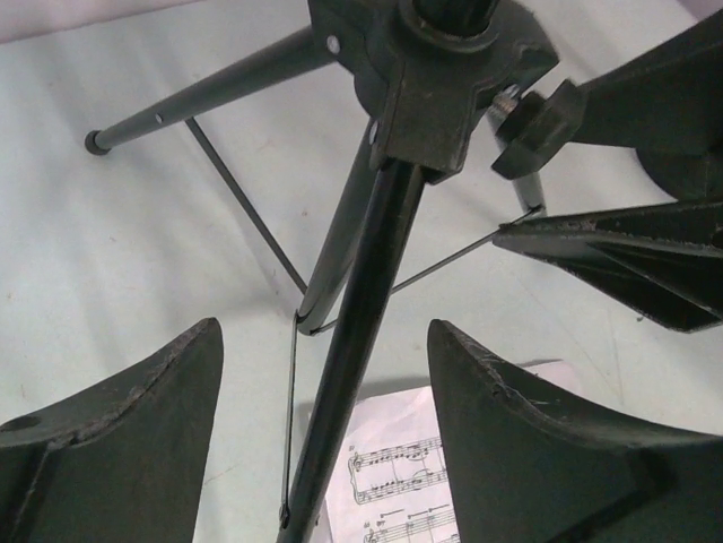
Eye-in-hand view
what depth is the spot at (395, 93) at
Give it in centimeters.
11.5

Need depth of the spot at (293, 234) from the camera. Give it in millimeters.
377

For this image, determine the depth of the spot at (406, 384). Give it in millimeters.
351

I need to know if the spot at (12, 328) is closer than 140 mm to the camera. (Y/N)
N

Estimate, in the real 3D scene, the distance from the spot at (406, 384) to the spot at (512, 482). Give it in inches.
10.8

